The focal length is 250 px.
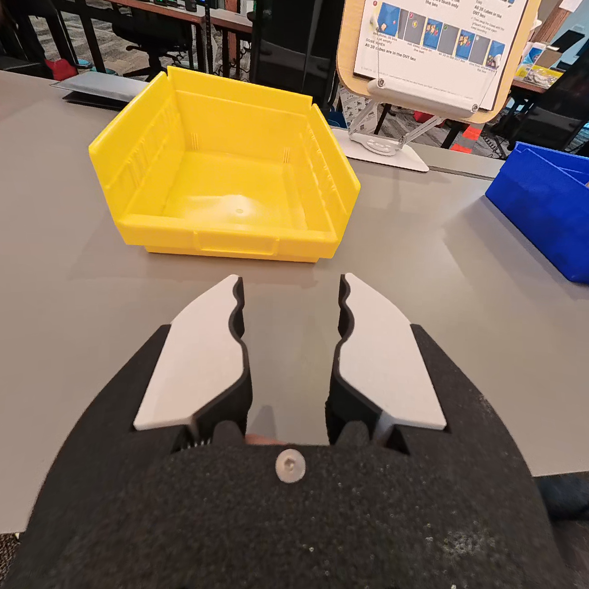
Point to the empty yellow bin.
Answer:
(234,244)

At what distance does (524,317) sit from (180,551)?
41.0 centimetres

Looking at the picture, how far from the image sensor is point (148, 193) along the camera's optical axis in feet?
0.858

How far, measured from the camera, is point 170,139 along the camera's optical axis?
338 millimetres

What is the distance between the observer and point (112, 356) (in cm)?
18.9

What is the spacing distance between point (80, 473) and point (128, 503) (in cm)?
1.6

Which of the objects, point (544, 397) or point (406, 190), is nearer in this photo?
point (544, 397)

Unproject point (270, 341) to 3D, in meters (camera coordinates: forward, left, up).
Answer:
(0.222, 0.022, -0.042)

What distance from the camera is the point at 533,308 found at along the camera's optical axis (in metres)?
0.326

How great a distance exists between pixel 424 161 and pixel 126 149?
25.58 inches

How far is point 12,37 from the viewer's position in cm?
76.3

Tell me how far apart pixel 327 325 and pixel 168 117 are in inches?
13.53

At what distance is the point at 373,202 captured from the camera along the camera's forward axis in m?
0.428

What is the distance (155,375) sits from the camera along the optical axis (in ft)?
0.235

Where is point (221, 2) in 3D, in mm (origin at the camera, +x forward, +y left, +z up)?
(3421, 1009, 4036)

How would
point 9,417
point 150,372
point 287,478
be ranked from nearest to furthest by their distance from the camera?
1. point 287,478
2. point 150,372
3. point 9,417

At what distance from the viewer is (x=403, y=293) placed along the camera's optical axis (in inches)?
11.66

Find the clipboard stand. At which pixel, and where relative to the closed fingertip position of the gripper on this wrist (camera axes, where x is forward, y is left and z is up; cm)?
(382,149), offset (43.6, -20.8, 33.0)

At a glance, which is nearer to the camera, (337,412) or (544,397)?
(337,412)
